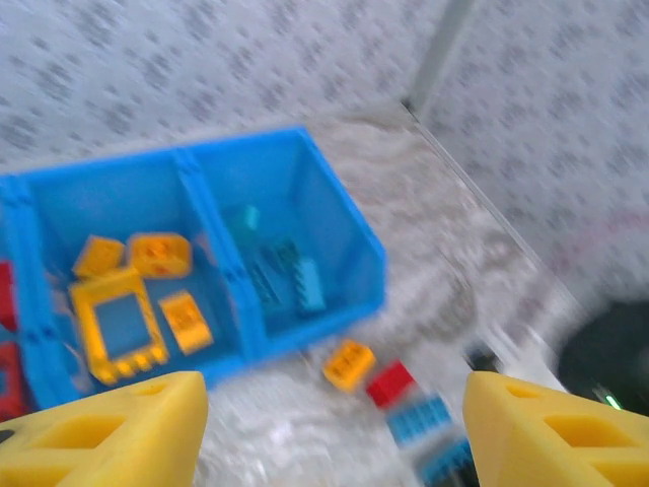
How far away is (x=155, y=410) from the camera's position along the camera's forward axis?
0.071 meters

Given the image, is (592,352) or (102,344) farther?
(102,344)

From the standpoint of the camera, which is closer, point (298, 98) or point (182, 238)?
point (182, 238)

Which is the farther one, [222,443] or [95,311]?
[95,311]

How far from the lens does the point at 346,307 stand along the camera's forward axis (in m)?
0.484

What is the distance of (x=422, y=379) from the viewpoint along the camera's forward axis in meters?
0.460

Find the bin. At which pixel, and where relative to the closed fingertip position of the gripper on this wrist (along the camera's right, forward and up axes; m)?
[243, 143], offset (-0.100, 0.366, 0.151)

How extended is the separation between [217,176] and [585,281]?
1.901 feet

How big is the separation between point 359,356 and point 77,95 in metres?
0.463

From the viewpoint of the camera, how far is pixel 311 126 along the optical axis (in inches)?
26.50

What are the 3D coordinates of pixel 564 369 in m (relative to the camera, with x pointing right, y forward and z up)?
(0.107, 0.180, -0.057)

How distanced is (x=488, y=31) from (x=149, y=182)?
57.5 centimetres

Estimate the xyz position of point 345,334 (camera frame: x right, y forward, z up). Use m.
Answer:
(0.019, 0.471, -0.107)

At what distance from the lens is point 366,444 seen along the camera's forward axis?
407 millimetres

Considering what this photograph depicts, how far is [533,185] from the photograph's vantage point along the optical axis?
65.6 centimetres

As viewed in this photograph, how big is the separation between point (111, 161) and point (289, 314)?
24.8cm

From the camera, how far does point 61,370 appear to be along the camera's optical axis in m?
0.285

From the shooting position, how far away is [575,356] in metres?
0.179
